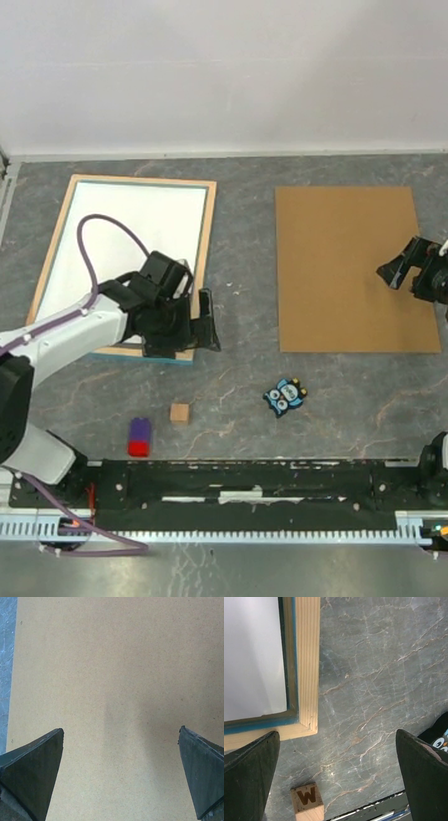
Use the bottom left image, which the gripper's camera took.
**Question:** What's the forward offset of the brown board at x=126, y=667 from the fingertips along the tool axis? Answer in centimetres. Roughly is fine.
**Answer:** 9 centimetres.

